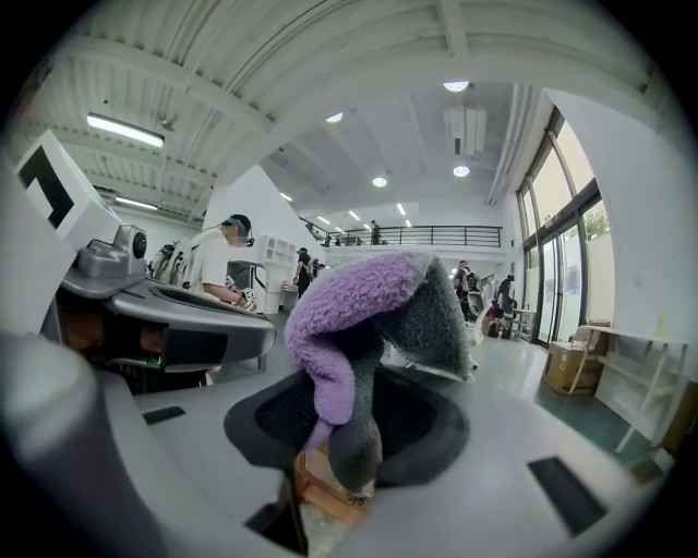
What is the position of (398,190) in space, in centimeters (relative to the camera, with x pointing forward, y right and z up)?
(501.6, 165.0, 309.4)

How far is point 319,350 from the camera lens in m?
0.068

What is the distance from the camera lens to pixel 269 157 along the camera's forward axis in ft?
13.243

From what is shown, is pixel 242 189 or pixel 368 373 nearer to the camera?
pixel 368 373

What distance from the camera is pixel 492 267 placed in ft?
13.243

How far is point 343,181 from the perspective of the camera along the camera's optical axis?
16.681 feet

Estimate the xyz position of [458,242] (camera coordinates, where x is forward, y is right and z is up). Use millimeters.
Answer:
(4635, 3486, 1253)

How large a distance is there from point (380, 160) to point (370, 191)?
1.321 m

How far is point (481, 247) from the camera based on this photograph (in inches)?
163.85

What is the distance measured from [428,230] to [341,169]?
3.493m

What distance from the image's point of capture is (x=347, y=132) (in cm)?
329.8

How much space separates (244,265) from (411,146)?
4.622 meters

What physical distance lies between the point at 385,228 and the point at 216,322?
6.420m

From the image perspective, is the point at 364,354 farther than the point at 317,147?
No

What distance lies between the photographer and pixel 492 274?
13.435 ft

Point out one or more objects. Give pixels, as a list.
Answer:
- cloth (350,300)

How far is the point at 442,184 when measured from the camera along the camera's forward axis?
4.326 meters

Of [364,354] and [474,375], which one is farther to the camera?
[474,375]
